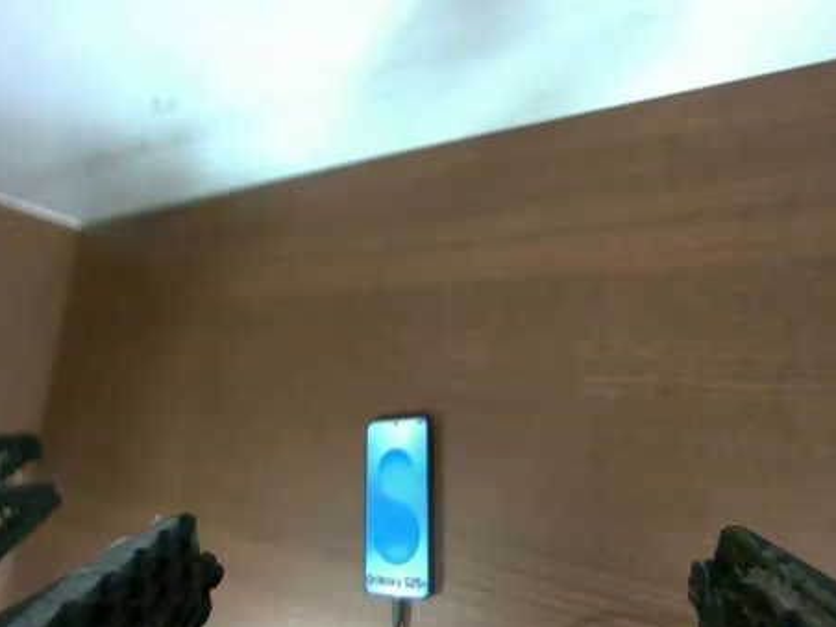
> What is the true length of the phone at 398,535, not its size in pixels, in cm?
It's about 15.7 cm long.
